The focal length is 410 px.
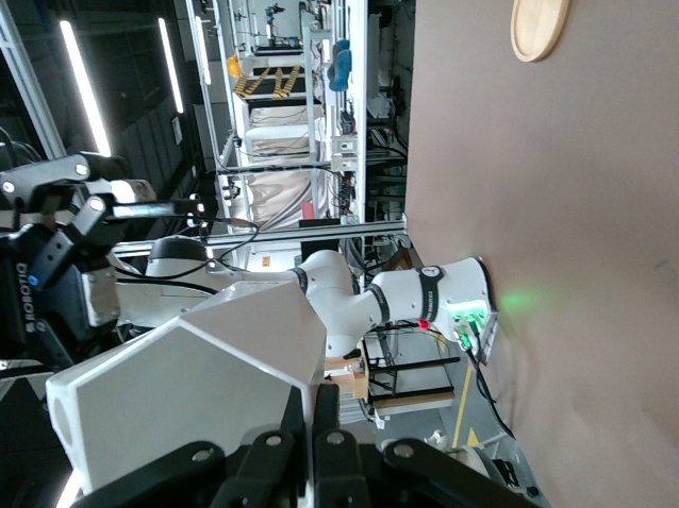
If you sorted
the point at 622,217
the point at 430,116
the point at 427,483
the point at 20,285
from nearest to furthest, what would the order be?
1. the point at 427,483
2. the point at 20,285
3. the point at 622,217
4. the point at 430,116

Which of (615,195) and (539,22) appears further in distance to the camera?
(539,22)

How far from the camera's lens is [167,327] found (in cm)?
15.2

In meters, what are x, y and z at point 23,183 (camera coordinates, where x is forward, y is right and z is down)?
(0.261, -0.201, -0.045)

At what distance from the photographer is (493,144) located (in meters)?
0.85

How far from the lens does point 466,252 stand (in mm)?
1041

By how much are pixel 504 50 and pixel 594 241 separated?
422 millimetres

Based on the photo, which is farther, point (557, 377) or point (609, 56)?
point (557, 377)

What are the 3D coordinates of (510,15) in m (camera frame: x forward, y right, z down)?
(0.738, 0.309, -0.432)

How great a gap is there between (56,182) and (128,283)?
0.548ft

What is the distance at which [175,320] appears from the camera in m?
0.15

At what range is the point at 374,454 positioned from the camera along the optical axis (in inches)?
4.58

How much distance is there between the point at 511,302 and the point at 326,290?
1.219 feet

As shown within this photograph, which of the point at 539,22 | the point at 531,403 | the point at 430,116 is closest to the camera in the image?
the point at 539,22

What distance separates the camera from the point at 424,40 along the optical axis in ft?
4.08

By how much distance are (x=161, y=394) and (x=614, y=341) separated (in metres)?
0.58

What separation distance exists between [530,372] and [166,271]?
0.66m

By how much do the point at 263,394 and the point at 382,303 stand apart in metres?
0.68

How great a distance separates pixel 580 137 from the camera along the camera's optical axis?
0.57 meters

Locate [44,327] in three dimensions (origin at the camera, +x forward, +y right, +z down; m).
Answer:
(0.264, -0.190, 0.048)

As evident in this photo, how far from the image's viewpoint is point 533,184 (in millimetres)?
706

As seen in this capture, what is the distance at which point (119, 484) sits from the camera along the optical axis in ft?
0.32

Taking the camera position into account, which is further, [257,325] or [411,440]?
[257,325]
